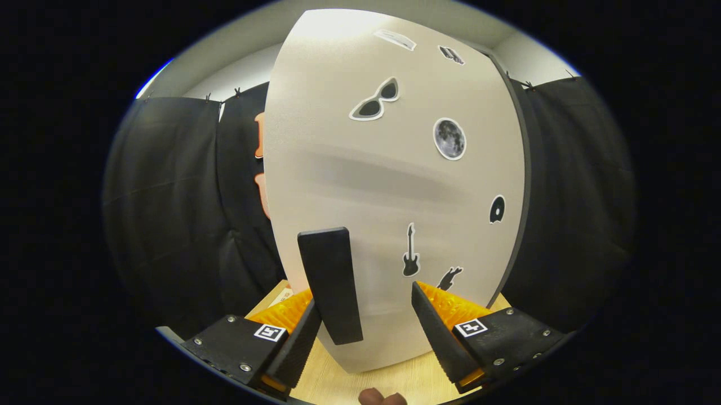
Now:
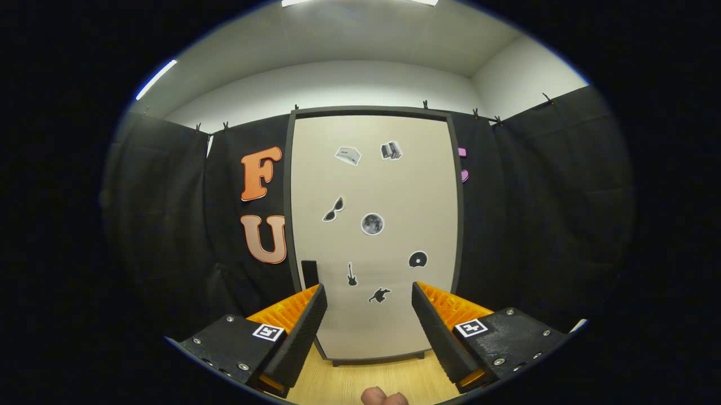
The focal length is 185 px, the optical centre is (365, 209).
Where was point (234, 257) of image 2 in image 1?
[249, 223]
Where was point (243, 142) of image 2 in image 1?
[257, 102]
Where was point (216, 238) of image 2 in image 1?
[229, 203]
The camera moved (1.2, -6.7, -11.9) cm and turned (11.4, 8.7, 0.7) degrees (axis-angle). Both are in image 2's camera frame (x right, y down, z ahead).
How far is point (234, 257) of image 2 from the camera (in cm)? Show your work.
Same point in image 1: (249, 223)
Lens distortion: too large to triangulate
Depth by eye: about 81.2 cm
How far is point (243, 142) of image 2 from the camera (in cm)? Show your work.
Same point in image 1: (257, 102)
Lens distortion: too large to triangulate
Depth by eye: about 87.4 cm
